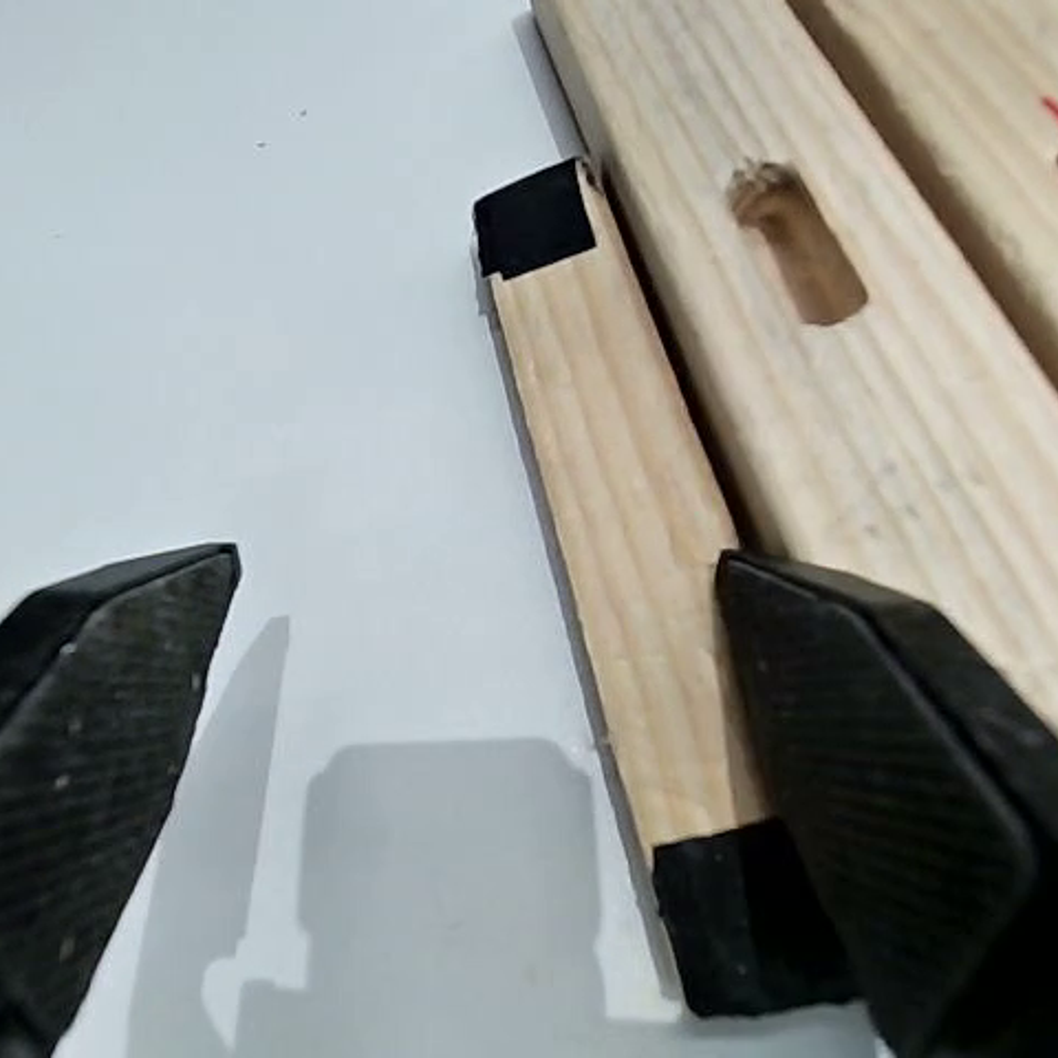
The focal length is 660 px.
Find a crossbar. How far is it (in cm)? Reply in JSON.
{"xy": [605, 444], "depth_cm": 10.9}
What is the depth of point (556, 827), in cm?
9.9
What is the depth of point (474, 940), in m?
0.097
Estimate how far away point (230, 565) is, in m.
0.093
